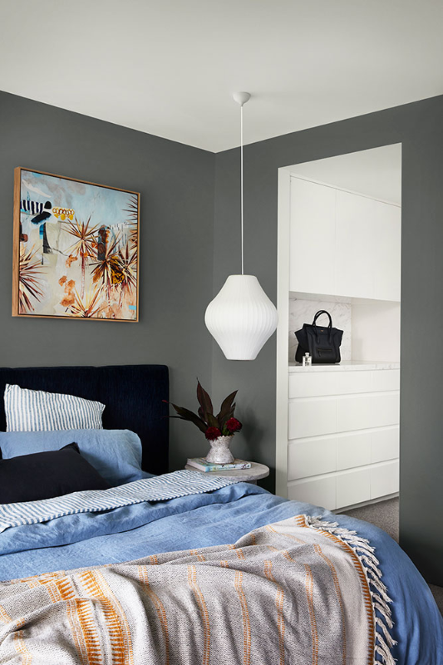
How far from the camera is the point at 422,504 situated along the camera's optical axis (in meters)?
3.34

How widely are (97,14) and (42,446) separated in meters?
1.91

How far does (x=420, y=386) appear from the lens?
337 cm

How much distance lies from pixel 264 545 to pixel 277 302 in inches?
88.8

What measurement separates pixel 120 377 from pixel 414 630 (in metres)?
2.24

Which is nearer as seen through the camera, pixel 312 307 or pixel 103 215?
pixel 103 215

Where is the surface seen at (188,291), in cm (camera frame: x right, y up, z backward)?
(-23, 28, -416)

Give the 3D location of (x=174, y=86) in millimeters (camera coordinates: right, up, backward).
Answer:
(-245, 1273, -3152)

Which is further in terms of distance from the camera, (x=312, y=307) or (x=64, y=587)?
(x=312, y=307)

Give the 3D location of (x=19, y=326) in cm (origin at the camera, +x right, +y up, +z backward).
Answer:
(-110, 3, -333)

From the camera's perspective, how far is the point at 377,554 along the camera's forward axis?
205cm

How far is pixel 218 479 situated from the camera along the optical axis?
2.83 metres

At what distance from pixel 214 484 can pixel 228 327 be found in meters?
0.81

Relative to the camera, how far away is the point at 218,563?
1.73m

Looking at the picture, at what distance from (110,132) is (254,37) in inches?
54.7

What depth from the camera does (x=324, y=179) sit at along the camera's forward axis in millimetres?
4324

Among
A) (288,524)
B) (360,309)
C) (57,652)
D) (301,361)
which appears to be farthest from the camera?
(360,309)

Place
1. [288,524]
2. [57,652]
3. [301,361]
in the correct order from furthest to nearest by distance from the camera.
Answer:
[301,361], [288,524], [57,652]

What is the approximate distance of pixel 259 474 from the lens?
3572 mm

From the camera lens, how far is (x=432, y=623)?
200cm

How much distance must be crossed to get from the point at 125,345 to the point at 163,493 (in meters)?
1.43

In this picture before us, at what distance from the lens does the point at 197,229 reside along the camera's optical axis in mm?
4223

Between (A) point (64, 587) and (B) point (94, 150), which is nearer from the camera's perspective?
(A) point (64, 587)
